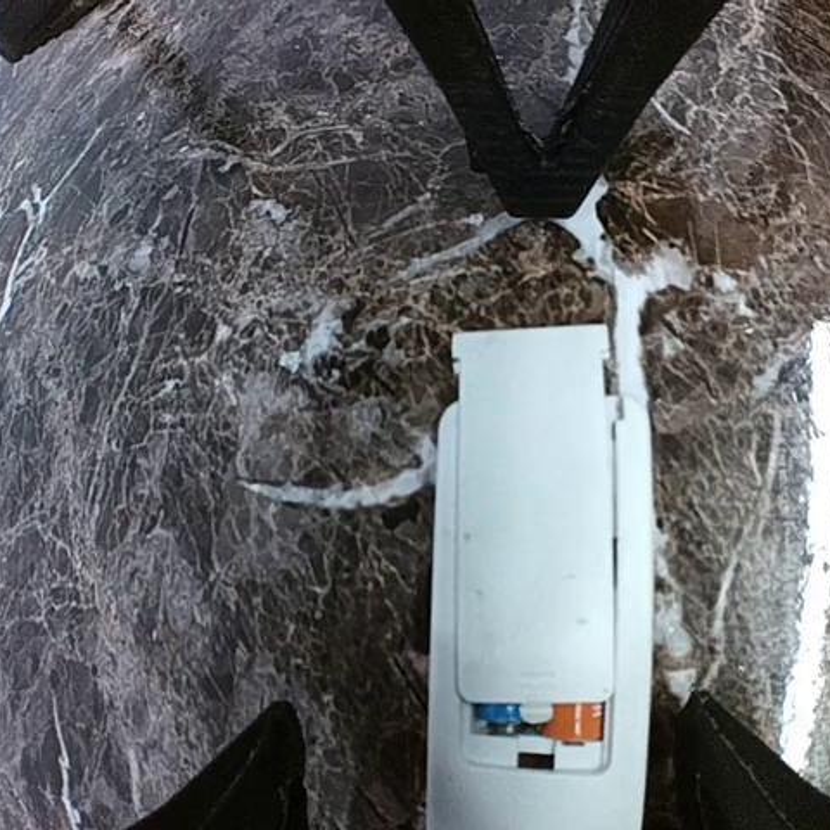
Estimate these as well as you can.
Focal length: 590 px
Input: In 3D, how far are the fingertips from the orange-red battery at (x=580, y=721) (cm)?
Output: Something like 1.8 centimeters.
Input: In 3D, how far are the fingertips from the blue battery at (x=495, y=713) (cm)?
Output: Something like 1.1 centimeters.
